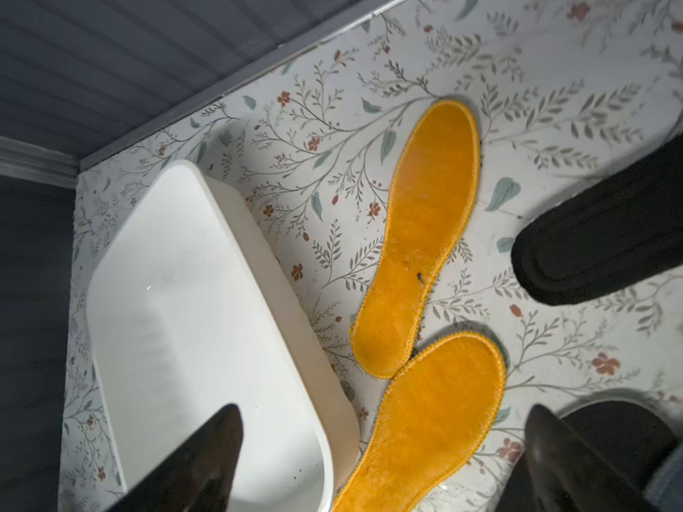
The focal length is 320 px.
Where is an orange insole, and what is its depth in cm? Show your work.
Pixel: (436, 172)
Edges: (385, 228), (450, 251)
Apparent size = sqrt((450 - 385)^2 + (251 - 228)^2) = 69 px
Physical size: about 6.4 cm
Depth = focal length * physical size / apparent size = 320 * 6.4 / 69 = 29.7 cm
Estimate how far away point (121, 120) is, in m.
0.509
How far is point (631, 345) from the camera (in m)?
0.215
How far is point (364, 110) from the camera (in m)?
0.331
